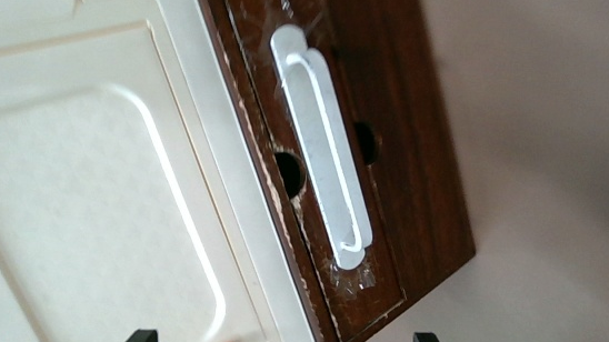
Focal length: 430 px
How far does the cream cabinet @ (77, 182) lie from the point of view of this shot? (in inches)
~11.1 inches
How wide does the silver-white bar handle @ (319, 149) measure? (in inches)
~1.5 inches
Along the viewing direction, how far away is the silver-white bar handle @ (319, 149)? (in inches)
~13.7 inches
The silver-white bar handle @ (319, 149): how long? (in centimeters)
~20.8 centimeters
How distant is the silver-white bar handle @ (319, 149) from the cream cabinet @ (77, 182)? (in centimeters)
~17.5 centimeters
